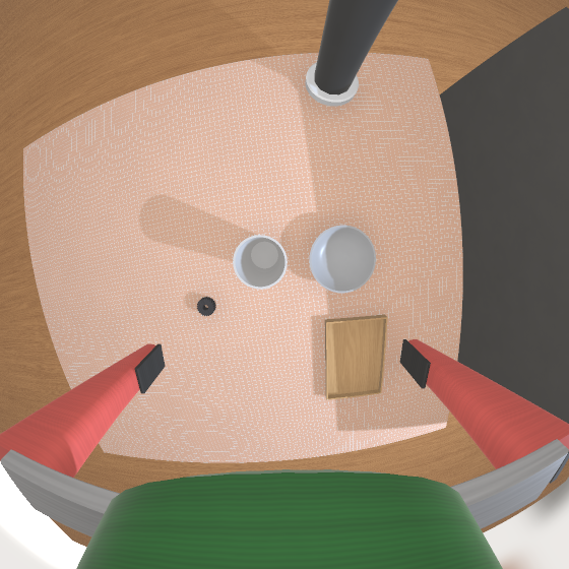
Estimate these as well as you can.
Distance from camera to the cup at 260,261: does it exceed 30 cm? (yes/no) Yes.
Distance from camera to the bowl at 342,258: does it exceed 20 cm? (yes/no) Yes.
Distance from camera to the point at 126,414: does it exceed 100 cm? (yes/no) No.
